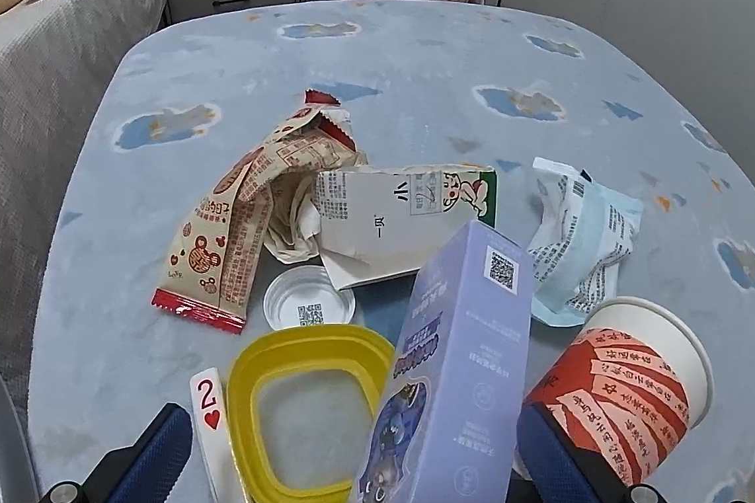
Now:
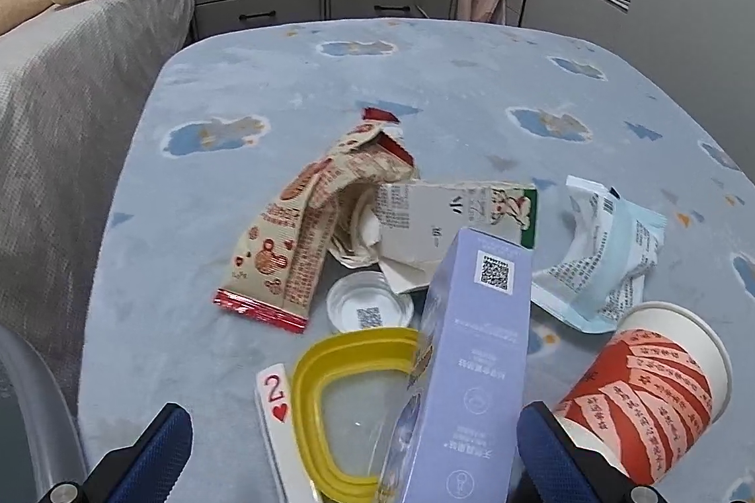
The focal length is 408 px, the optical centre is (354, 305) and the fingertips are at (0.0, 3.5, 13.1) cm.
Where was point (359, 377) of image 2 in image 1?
[300, 378]
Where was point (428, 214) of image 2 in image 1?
[368, 203]
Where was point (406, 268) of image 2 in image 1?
[349, 260]
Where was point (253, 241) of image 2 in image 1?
[186, 238]
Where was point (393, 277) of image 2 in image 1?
[335, 271]
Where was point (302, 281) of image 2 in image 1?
[237, 279]
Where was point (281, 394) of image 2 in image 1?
[214, 400]
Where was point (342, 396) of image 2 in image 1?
[281, 399]
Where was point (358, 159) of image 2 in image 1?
[292, 146]
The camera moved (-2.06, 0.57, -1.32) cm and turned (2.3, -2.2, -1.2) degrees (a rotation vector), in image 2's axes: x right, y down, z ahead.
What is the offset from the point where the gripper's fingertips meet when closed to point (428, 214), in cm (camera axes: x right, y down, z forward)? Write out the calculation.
Same point in image 1: (368, 203)
Lens distortion: small
Without the rotation = (368, 203) rotated by (-2.3, 2.2, 1.2) degrees = (385, 221)
Shift in x = 385 - 428 = -43 px
Pixels from centre = 385 - 354 = 31 px
Depth = (focal length * move right - pixels from centre * move ahead) / shift = (408 * (-2.06) - 31 * (-1.32)) / (-43) = (-840.48 - (-40.92)) / (-43) = -799.56 / (-43) = 18.6 cm
Right of the camera ≈ 3.5 cm
Down from the camera ≈ -4.3 cm
From the fingertips = (right, down, depth) - fingertips = (3.5, -4.3, 18.6) - (0.0, 3.5, 13.1) = (3.5, -7.8, 5.5) cm
If I closed now, would that point be between the fingertips? no
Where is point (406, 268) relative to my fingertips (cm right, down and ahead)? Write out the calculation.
Same point in image 1: (349, 260)
Lens distortion: small
Without the rotation = (349, 260) rotated by (-2.3, 2.2, 1.2) degrees = (365, 277)
Shift in x = 365 - 406 = -41 px
Pixels from centre = 365 - 354 = 11 px
Depth = (focal length * move right - pixels from centre * move ahead) / shift = (408 * (-2.06) - 11 * (-1.32)) / (-41) = (-840.48 - (-14.52)) / (-41) = -825.96 / (-41) = 20.1 cm
Right of the camera = (x - centre x) * depth / focal length = (406 - 354) * 20.1 / 408 = 2.6 cm
Down from the camera = (y - centre y) * depth / focal length = (268 - 305) * 20.1 / 408 = -1.8 cm
From the fingertips = (right, down, depth) - fingertips = (2.6, -1.8, 20.1) - (0.0, 3.5, 13.1) = (2.6, -5.3, 7.0) cm
If I closed now, would that point be between the fingertips? no
